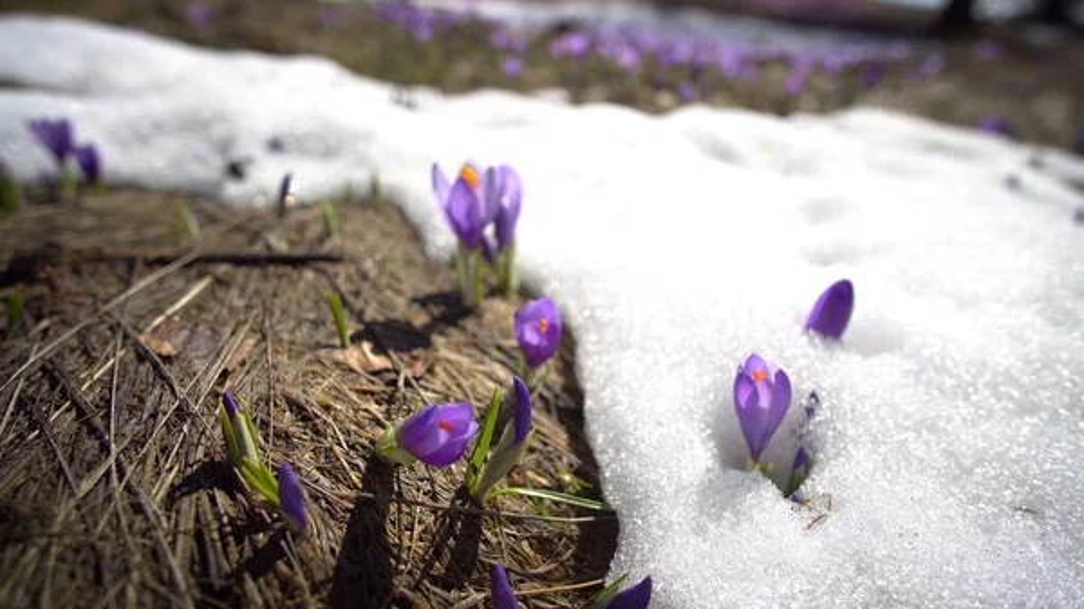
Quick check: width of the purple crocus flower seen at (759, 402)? ~0.026 m
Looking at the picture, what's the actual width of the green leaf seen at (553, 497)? ~0.004 m
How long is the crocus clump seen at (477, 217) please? ~0.080 m
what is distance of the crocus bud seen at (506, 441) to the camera ~0.323 m
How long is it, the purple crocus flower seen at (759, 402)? ~0.049 m
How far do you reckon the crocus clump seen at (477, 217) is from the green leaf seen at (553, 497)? ~0.174 m
